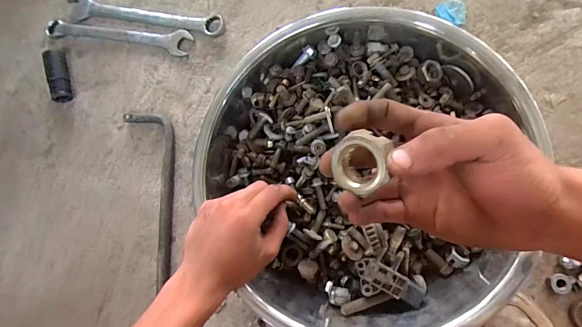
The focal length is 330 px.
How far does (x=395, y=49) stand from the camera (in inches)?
15.16

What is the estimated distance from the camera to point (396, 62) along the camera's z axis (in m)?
0.38

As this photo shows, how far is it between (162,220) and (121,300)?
0.429 ft

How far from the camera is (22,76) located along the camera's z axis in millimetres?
500

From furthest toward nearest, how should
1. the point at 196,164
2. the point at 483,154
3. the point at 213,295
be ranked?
the point at 196,164 > the point at 213,295 > the point at 483,154

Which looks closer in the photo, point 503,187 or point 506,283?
point 503,187

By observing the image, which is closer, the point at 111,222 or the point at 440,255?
the point at 440,255

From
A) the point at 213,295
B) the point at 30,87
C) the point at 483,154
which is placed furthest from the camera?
the point at 30,87

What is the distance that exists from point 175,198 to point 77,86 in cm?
22.9

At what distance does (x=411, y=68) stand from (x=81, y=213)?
1.572 feet

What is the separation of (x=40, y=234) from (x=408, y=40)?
55.0cm

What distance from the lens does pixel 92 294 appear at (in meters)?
0.47

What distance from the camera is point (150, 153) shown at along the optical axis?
492 mm

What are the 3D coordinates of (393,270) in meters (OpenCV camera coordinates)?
(0.113, 0.118, 0.363)

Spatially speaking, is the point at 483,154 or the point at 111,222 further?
the point at 111,222

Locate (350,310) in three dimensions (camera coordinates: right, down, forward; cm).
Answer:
(6.6, 16.3, 36.6)

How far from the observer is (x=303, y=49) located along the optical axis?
1.260 ft

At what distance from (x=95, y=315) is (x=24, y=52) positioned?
41.2cm

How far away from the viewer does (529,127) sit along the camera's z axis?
1.075ft

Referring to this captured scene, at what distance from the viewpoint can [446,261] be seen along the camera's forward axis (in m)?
0.38

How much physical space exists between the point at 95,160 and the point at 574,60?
68.3 centimetres

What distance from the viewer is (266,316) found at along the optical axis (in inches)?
12.98

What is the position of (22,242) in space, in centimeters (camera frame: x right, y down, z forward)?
(-36.6, 10.7, 44.8)
